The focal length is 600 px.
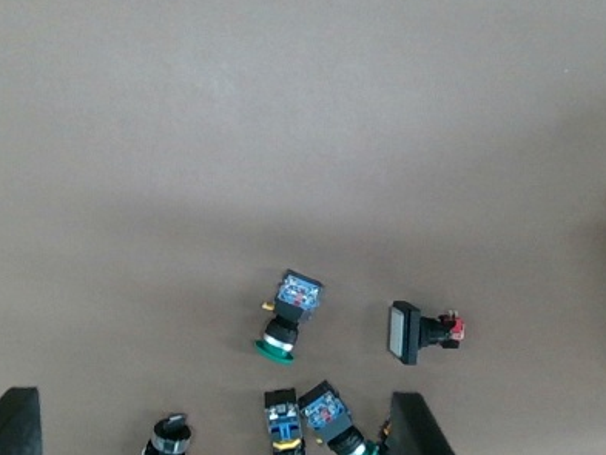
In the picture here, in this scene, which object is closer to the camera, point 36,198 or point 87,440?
point 36,198

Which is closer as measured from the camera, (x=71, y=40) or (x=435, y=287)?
(x=71, y=40)

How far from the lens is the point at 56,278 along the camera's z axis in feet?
1.792

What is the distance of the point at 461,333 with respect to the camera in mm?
564

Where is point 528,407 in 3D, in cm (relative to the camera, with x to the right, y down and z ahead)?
(21.4, 17.2, 59.6)

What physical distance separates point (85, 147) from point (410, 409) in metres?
0.464

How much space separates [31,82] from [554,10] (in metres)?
0.479

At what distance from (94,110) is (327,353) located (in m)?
0.313

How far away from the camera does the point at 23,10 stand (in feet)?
1.667

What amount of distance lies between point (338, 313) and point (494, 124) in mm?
226

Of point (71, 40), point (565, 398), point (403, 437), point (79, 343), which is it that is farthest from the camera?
point (565, 398)

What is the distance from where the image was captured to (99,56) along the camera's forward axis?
519mm

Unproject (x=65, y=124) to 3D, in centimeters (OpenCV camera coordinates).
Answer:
(-21.7, -9.4, 52.6)

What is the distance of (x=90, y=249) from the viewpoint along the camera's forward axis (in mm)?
544

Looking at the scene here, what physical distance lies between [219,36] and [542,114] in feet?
0.994

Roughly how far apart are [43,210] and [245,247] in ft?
0.624

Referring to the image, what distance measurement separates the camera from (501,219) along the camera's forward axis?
1.861 feet

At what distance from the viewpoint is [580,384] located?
59.6 cm

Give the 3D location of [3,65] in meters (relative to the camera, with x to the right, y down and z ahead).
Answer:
(-0.271, -0.147, 0.514)

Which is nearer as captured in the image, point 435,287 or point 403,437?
point 403,437

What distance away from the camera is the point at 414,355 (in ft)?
1.790

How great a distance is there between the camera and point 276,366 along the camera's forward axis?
1.879 feet

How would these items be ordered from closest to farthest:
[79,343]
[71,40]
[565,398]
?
1. [71,40]
2. [79,343]
3. [565,398]
